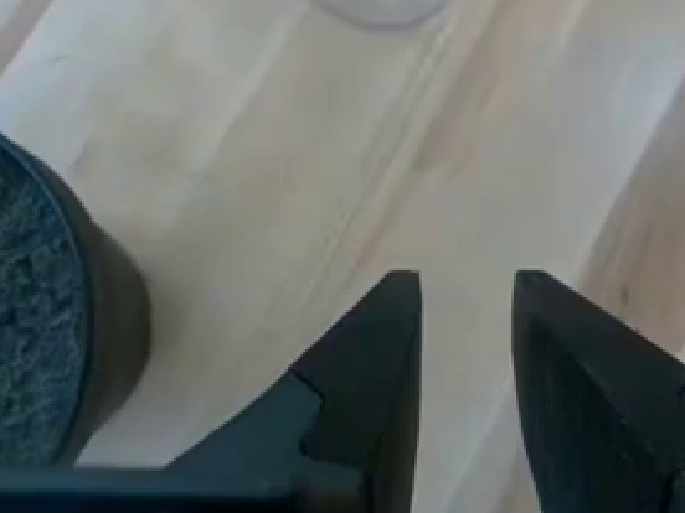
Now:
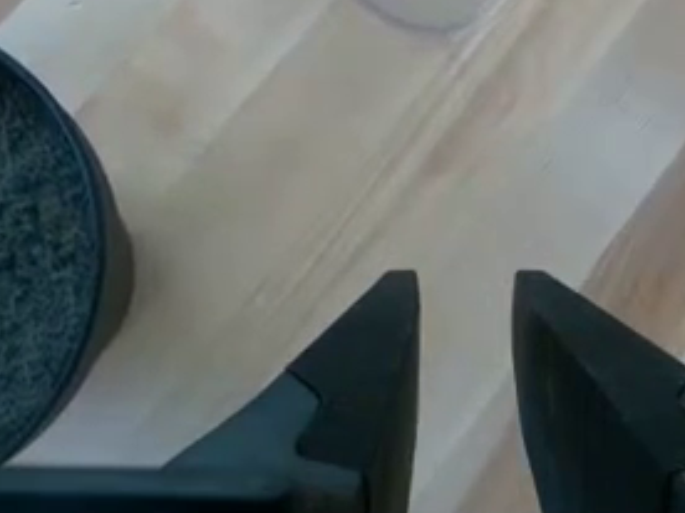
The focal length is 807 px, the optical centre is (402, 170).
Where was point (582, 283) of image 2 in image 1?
[589, 252]
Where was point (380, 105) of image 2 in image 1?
[363, 107]
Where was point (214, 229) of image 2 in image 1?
[221, 254]
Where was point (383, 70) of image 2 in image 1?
[361, 73]
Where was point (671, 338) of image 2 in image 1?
out of view
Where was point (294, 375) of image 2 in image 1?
on the gripper
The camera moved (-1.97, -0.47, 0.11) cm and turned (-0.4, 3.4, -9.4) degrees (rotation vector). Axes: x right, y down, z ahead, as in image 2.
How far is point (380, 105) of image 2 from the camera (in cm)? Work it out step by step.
Same point in image 1: (363, 107)
Lens distortion: small
Without the rotation = (363, 107) rotated by (0.4, -3.4, 9.4) degrees = (326, 92)
Disparity in x = 326 - 380 = -54 px
Pixels from centre = 326 - 402 = -76 px
Depth = (focal length × move right - pixels from centre × move ahead) / disparity = (807 × (-1.97) - (-76) × 0.11) / (-54) = (-1589.79 - (-8.36)) / (-54) = -1581.43 / (-54) = 29.3 cm
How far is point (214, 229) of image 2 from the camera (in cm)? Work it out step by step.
Same point in image 1: (221, 254)
Lens distortion: small
Without the rotation = (221, 254) rotated by (0.4, -3.4, 9.4) degrees = (159, 215)
Disparity in x = 159 - 214 = -55 px
Pixels from centre = 159 - 402 = -243 px
Depth = (focal length × move right - pixels from centre × move ahead) / disparity = (807 × (-1.97) - (-243) × 0.11) / (-55) = (-1589.79 - (-26.73)) / (-55) = -1563.06 / (-55) = 28.4 cm
